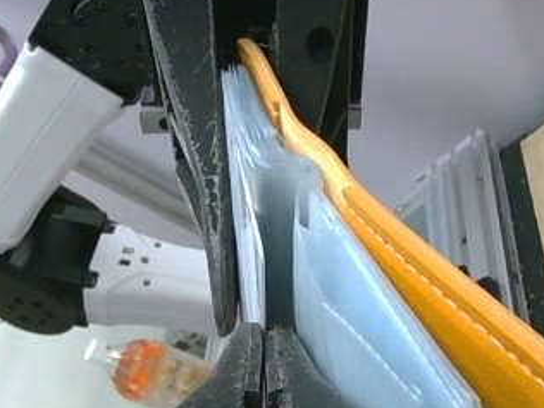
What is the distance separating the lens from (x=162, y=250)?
0.497 m

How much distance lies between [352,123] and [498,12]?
0.463m

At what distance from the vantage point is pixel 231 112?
16.6cm

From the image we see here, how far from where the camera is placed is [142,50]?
309 millimetres

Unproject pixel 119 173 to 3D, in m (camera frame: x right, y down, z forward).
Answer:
(-0.181, -0.036, 0.807)

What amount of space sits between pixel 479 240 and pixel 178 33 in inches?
20.82

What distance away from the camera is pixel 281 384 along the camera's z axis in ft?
0.330

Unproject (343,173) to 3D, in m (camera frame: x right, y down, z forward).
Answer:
(0.013, -0.005, 0.121)

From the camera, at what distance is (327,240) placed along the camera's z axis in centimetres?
11.6

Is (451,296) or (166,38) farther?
(166,38)

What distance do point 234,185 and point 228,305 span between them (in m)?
0.037

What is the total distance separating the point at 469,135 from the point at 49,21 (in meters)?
0.547

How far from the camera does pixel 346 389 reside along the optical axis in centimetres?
10.8

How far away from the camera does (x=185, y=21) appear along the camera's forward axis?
187 millimetres

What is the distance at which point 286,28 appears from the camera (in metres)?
0.188

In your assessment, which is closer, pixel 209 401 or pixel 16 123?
pixel 209 401

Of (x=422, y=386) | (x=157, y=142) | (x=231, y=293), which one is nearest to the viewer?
(x=422, y=386)

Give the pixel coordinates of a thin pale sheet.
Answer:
(250, 278)
